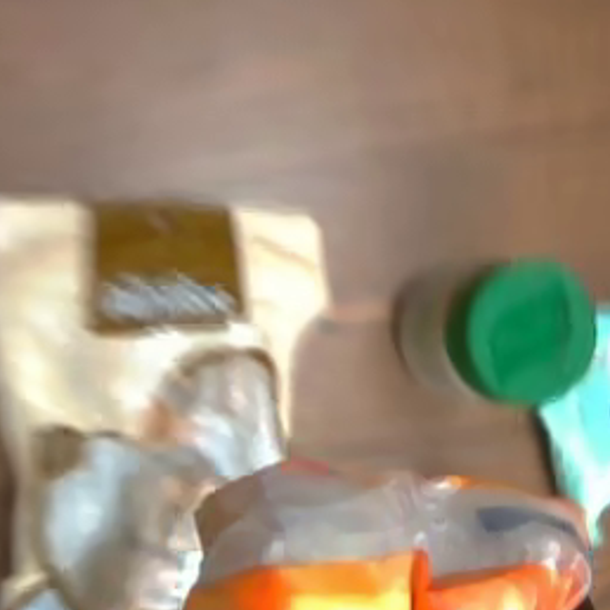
[request] On a mirror-reversed display of this view, which side of the jar would the packet seen at (147, 299) show up on, right or left?
[A] left [B] right
[reply] [B]
[request] Asked to hand over the right-hand one of the two as seen in the picture, which would you give, the jar or the packet seen at (147, 299)?
[A] the jar [B] the packet
[reply] [A]
